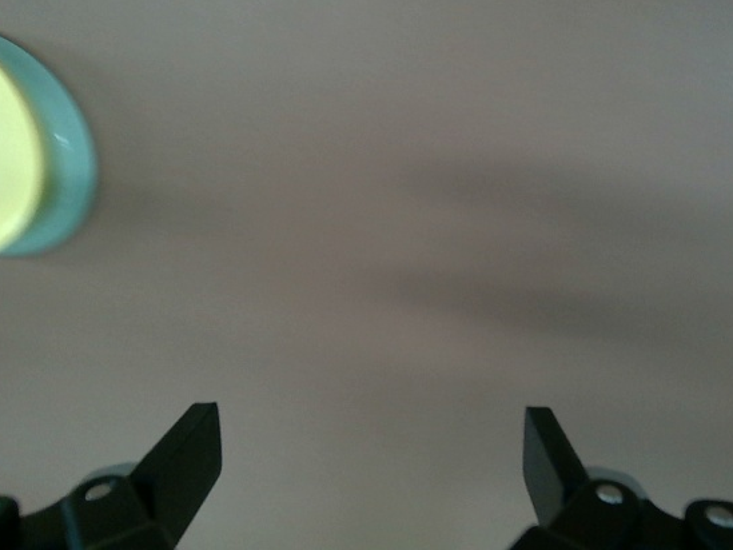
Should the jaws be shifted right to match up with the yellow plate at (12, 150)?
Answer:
No
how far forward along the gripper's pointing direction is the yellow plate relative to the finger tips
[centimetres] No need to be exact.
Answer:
20
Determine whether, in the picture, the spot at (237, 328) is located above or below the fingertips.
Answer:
Above
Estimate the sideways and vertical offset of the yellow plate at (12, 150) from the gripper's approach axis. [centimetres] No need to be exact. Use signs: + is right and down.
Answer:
(-26, -9)
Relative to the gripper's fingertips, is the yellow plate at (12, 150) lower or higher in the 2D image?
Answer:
Higher
